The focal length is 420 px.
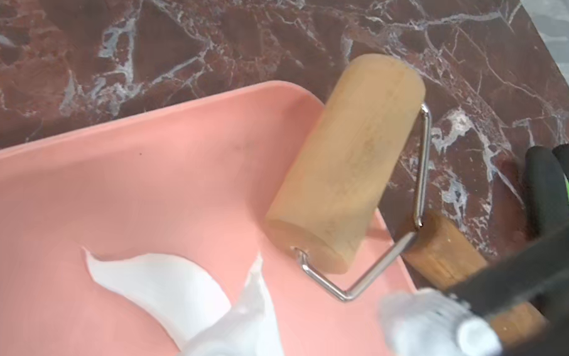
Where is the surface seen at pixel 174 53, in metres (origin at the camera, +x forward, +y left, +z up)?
(0.210, 0.057, 0.060)

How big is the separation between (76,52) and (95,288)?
0.101 meters

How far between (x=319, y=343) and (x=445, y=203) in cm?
13.6

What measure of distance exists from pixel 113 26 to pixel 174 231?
0.100m

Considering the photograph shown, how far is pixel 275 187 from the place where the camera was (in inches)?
8.66

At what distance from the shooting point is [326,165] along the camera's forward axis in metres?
0.192

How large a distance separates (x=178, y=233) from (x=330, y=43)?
0.164m

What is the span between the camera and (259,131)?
0.224 m

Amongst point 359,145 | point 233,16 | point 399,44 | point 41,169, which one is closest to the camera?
point 41,169

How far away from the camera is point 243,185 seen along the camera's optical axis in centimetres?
20.9

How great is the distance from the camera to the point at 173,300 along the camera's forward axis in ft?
0.559

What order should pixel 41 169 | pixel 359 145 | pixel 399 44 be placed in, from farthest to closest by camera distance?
pixel 399 44
pixel 359 145
pixel 41 169

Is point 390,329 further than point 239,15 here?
No

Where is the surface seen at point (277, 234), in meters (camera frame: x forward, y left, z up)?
(0.194, 0.005, -0.023)

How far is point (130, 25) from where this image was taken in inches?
7.84

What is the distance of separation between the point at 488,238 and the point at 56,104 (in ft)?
0.907

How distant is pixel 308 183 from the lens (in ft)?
0.618

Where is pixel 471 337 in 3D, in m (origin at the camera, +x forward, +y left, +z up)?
(0.118, -0.043, -0.035)

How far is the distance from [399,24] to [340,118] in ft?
0.531

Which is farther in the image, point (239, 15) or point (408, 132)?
point (239, 15)

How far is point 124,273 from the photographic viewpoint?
16.1 cm

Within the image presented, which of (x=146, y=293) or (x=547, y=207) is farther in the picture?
(x=547, y=207)

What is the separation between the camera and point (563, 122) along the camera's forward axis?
424mm
